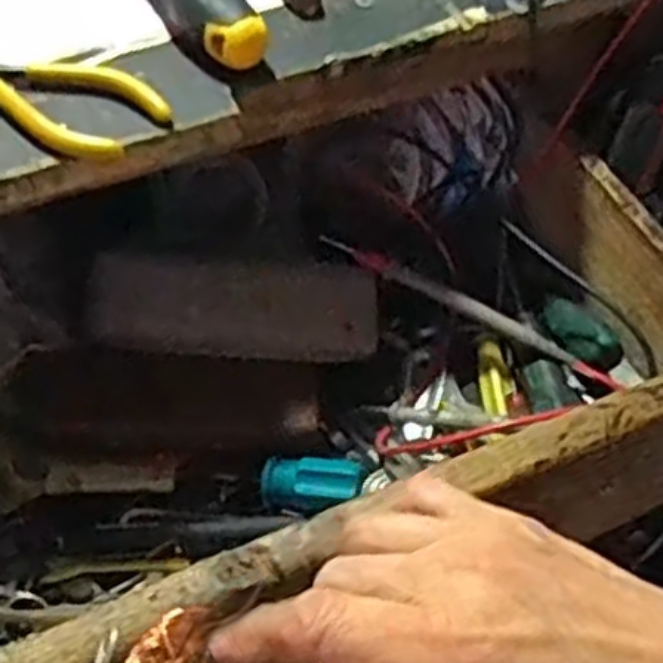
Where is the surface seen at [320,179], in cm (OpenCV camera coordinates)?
(-0.7, -9.2, 60.7)

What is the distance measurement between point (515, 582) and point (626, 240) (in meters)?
0.28

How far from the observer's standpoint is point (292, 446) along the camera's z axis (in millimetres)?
511

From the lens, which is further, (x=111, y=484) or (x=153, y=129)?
(x=111, y=484)

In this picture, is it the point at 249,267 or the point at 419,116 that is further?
the point at 419,116

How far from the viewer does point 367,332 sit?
0.53 meters

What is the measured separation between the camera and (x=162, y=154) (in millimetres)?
415

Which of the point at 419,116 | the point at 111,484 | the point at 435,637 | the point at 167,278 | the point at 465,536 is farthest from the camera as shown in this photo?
the point at 419,116

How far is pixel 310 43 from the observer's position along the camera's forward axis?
17.91 inches

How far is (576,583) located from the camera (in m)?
0.30

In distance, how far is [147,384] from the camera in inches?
19.84

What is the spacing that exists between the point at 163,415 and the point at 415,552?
217mm

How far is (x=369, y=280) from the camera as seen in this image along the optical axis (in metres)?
0.55

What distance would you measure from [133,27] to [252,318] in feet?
0.52

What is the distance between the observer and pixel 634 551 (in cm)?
75.9

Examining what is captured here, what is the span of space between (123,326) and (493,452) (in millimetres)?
207

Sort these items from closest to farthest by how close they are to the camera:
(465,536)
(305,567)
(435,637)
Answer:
(435,637) < (465,536) < (305,567)

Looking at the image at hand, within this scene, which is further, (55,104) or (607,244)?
(607,244)

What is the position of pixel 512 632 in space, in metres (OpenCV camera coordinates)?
(0.052, 0.086, 0.284)

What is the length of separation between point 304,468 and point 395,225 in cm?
16.1

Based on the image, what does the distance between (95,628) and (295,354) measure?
0.20 metres

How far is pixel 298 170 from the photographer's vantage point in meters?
0.61

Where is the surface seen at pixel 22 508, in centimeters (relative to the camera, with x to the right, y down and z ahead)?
(-15.1, 8.7, 48.2)
